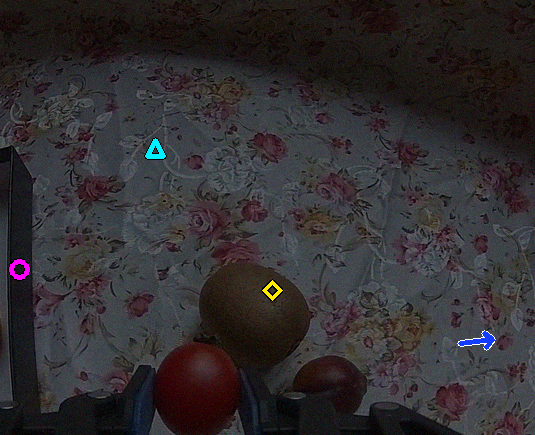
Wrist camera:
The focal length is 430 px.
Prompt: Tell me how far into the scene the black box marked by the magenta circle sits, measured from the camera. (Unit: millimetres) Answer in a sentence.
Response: The black box marked by the magenta circle lies at roughly 201 millimetres from the camera.

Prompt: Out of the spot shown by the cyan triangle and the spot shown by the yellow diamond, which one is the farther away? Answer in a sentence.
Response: Of the spot shown by the cyan triangle and the spot shown by the yellow diamond, the one sitting further away is the spot shown by the cyan triangle.

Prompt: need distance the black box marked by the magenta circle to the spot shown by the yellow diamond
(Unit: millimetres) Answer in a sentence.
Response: distance from the black box marked by the magenta circle to the spot shown by the yellow diamond is roughly 135 millimetres

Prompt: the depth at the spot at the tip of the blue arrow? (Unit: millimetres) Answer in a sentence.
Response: The spot at the tip of the blue arrow lies at roughly 246 millimetres from the camera.

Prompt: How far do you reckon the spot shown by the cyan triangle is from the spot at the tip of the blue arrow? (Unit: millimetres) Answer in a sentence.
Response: distance from the spot shown by the cyan triangle to the spot at the tip of the blue arrow is roughly 260 millimetres

